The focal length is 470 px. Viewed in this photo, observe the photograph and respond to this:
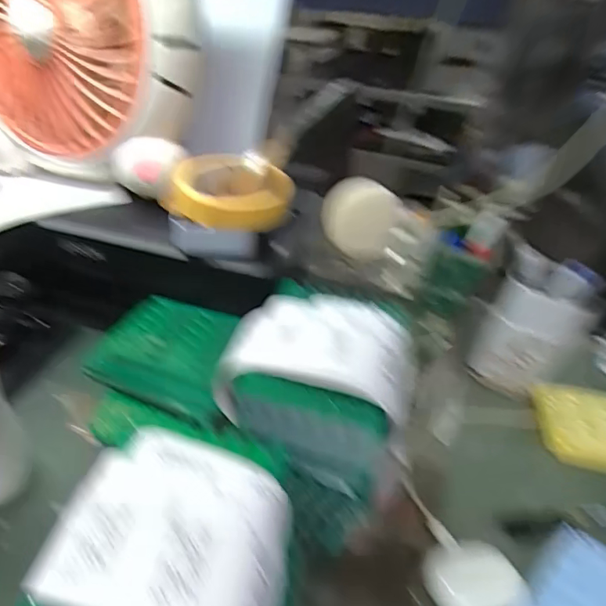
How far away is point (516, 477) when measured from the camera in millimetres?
417

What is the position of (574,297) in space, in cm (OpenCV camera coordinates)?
(21.3, 0.3, 44.8)

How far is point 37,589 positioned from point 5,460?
0.638 feet

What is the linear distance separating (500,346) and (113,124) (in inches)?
16.18

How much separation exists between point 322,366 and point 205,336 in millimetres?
156

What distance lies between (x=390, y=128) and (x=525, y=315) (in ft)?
7.480

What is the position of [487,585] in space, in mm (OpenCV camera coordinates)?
(120, 189, 314)

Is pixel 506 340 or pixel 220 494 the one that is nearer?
pixel 220 494

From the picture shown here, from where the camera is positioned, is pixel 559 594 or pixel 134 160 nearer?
pixel 559 594

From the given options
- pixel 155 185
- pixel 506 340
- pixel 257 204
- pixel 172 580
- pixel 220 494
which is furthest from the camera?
pixel 506 340

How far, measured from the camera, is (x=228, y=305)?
1.443ft

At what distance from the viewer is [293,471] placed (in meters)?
0.305

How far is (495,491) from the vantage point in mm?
401

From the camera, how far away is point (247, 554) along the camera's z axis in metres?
0.191

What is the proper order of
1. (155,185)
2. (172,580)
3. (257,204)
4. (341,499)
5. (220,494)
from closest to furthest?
(172,580) → (220,494) → (341,499) → (257,204) → (155,185)

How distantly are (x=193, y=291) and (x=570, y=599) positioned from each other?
0.365m

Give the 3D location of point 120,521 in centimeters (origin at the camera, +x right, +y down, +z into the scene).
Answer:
(-8.2, 9.8, 18.8)

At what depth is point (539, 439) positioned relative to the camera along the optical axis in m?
0.452

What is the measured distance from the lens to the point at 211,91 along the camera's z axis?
68.0 centimetres

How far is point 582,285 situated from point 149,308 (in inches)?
14.30

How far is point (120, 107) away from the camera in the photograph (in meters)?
0.435

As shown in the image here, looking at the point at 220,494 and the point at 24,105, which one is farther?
the point at 24,105

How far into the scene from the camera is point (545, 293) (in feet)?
1.505
